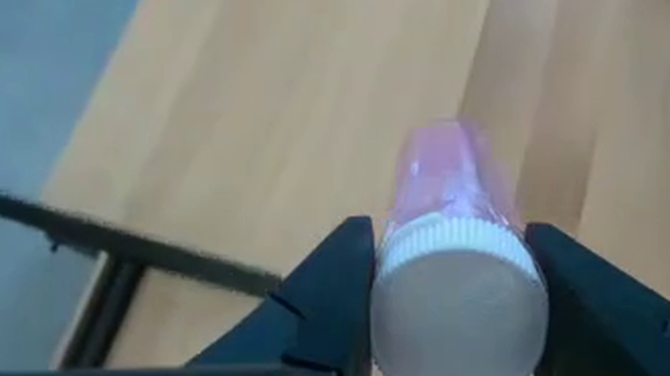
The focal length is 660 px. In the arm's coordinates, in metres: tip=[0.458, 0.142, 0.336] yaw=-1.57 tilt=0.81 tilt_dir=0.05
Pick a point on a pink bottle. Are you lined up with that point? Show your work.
Pink bottle: at (446, 247)
Where the gripper would land if lowered straight down: (460, 255)
Gap right in the image ≈ -0.002 m
Gap up in the image ≈ -0.006 m
Image right, in the arm's axes = (cos(yaw), sin(yaw)) = (cos(-1.57), sin(-1.57)) = (0.001, -1.000)
Image up, in the arm's axes = (-sin(yaw), cos(yaw)) = (1.000, 0.001)
Move = gap right × image right + gap up × image up = -0.002 × (0.001, -1.000) + (-0.006) × (1.000, 0.001) = (-0.006, 0.002) m
New position = tip + move = (0.458, 0.142) + (-0.006, 0.002) = (0.452, 0.144) m
Length of the move = √((-0.006)² + 0.002²) = 0.006 m
Lined up (within 0.02 m)? 0.006 < 0.02, so yes
